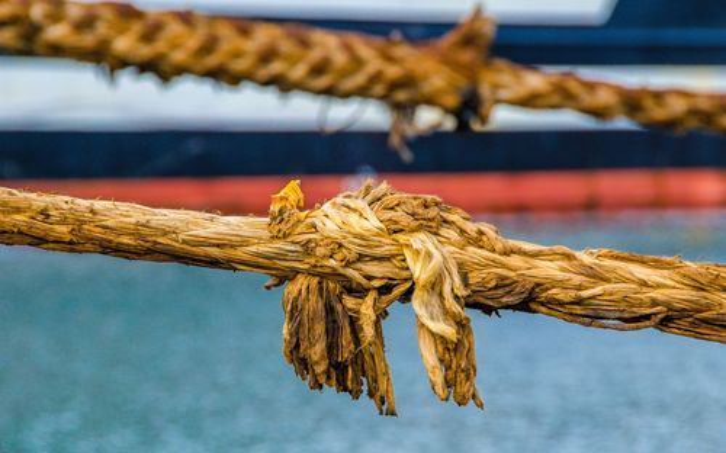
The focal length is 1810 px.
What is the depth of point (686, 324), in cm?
191.7
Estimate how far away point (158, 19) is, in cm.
244.0
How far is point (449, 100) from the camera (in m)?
2.422
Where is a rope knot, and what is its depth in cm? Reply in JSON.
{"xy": [362, 304], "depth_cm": 187.8}
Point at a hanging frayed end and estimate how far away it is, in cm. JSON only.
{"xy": [442, 320], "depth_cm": 181.5}
